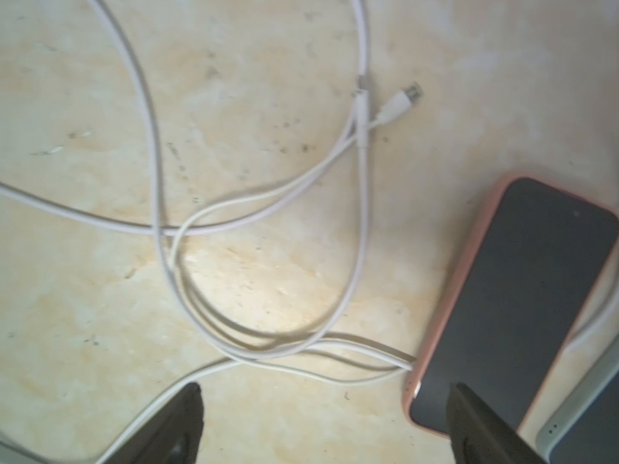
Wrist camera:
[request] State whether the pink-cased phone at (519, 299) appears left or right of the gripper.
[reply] right
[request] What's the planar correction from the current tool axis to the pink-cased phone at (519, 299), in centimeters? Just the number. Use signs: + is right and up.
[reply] [10.7, -2.1]
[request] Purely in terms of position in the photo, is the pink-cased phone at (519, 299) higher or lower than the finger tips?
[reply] higher
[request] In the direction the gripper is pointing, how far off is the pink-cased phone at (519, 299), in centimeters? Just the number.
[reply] 6.3
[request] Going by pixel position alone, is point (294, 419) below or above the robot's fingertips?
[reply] below
